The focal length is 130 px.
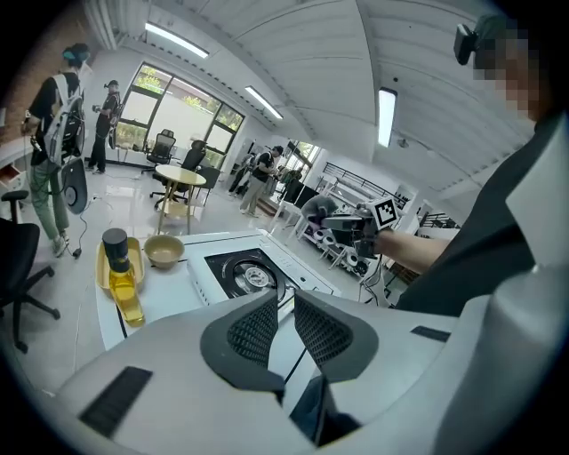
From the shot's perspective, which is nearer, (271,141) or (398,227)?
(398,227)

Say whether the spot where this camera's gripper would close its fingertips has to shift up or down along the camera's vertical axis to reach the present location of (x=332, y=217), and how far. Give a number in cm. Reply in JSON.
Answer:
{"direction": "up", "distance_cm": 7.6}

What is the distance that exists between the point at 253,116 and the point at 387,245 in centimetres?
560.5

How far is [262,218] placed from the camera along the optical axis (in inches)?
146.08

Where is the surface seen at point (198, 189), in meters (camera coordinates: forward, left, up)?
(2.640, 1.942, 0.823)

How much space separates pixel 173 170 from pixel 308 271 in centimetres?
185.4

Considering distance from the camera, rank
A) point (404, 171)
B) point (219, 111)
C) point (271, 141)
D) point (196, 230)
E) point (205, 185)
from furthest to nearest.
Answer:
point (271, 141)
point (219, 111)
point (404, 171)
point (205, 185)
point (196, 230)

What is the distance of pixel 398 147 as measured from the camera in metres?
2.147

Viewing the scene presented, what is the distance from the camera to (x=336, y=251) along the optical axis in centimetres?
312.4

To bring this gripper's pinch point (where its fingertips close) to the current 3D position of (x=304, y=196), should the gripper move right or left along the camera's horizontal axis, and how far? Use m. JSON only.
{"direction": "right", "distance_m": 0.404}

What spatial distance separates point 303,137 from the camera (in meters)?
4.173

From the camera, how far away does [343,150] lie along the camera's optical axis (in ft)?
11.789

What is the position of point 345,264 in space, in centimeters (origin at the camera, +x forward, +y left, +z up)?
(320.0, -152.4, -97.1)

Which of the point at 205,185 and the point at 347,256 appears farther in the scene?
the point at 347,256

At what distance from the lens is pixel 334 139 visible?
3560mm

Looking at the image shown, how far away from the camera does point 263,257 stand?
48.4cm

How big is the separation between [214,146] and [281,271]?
5.194 metres

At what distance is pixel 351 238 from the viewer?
34.3cm

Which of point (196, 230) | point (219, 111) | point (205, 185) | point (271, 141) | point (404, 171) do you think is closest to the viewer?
point (196, 230)

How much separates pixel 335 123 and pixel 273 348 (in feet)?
12.941

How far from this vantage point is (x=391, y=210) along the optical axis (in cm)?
27.3

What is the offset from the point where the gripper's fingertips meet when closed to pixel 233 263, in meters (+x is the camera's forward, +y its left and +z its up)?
(0.278, 0.168, -0.060)

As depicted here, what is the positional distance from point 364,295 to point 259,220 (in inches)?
121.94

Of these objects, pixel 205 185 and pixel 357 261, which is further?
pixel 357 261

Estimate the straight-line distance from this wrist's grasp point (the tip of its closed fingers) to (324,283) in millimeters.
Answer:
656

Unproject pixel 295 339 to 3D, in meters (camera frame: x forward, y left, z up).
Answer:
(0.321, -0.029, -0.330)

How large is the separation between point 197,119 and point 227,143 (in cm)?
135.1
